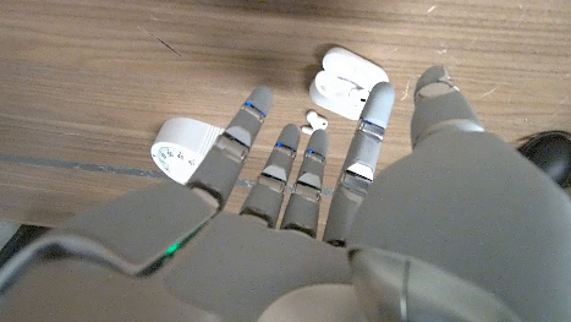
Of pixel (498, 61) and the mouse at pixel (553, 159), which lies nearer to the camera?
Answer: That would be pixel (498, 61).
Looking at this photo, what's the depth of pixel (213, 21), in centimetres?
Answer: Depth: 23.2cm.
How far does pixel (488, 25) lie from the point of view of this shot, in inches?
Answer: Pixel (488, 25) sits about 7.5in away.
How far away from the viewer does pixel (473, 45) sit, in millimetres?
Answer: The camera is 202mm from pixel (473, 45).
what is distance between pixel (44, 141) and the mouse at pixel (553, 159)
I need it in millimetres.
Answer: Close to 603mm.
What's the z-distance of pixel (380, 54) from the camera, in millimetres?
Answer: I'd say 222mm.
